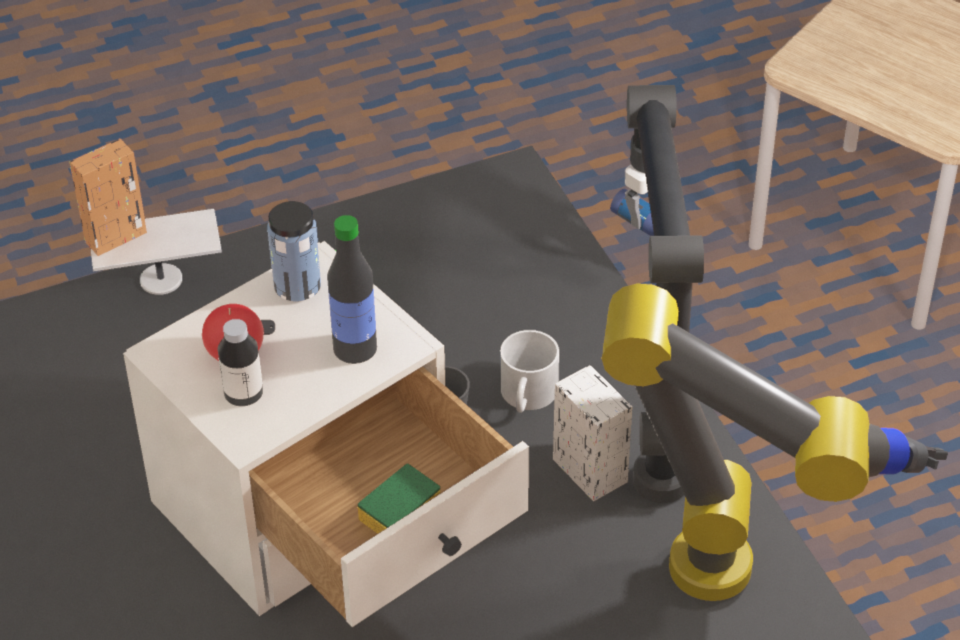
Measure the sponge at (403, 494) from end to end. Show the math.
Real size ≈ 10.5 cm
Opposite edges: (366, 524), (426, 476)
Size in pixels = √((426 - 366)² + (524 - 476)²) = 77 px
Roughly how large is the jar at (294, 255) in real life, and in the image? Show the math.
Real size ≈ 14.4 cm
Opposite edges: (288, 201), (299, 300)
Size in pixels = √((299 - 288)² + (300 - 201)²) = 100 px
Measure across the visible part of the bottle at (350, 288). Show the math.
Real size ≈ 5.9 cm
Opposite edges: (328, 291), (373, 287)
Size in pixels = √((373 - 328)² + (291 - 287)²) = 45 px
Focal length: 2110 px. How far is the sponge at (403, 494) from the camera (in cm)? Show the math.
Depth = focal length × real size / size in pixels = 2110 × 10.5 / 77 = 287.7 cm
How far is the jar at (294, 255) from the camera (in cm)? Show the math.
Depth = focal length × real size / size in pixels = 2110 × 14.4 / 100 = 303.8 cm
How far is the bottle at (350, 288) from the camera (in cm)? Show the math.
Depth = focal length × real size / size in pixels = 2110 × 5.9 / 45 = 276.6 cm
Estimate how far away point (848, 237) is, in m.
4.363
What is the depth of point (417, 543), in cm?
271.6
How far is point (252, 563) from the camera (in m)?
2.859
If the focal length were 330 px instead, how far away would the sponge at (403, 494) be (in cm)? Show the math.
Depth = focal length × real size / size in pixels = 330 × 10.5 / 77 = 45.0 cm
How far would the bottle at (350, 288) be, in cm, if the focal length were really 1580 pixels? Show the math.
Depth = focal length × real size / size in pixels = 1580 × 5.9 / 45 = 207.2 cm
